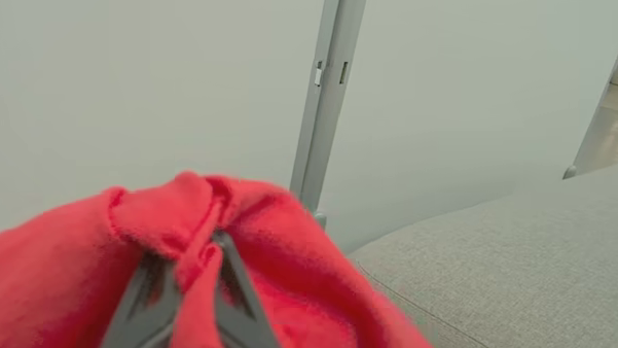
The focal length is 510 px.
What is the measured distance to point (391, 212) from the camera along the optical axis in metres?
1.077

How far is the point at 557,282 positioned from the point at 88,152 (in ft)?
1.712

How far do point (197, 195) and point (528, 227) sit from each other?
0.649 m

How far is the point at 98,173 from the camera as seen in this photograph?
594 mm

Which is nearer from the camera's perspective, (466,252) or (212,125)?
(466,252)

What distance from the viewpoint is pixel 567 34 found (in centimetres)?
125.7

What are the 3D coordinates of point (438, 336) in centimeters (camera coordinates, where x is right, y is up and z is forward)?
(12.0, -15.3, 50.6)

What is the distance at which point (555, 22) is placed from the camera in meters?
1.202

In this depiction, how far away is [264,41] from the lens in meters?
0.711

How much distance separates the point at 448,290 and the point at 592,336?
11.9 centimetres

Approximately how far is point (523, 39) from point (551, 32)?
9.8 centimetres

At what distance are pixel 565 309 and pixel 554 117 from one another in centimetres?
95.7

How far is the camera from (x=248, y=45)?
693mm

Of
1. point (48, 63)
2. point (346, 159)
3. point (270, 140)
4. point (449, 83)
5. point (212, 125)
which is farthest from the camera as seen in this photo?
point (449, 83)

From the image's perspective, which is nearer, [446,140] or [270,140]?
[270,140]

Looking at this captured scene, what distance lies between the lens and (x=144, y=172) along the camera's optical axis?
0.643 m

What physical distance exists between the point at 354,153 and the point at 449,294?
0.427 meters

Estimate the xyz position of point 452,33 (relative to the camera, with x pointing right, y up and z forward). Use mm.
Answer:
(240, 241, 983)

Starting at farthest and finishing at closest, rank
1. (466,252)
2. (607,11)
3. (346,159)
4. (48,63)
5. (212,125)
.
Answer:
(607,11) > (346,159) > (212,125) > (466,252) > (48,63)

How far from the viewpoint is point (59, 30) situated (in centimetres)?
50.5

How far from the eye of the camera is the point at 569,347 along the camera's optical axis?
0.482m

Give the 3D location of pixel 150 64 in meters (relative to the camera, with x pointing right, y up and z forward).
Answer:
(-0.189, 0.135, 0.599)

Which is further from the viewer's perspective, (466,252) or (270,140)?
(270,140)
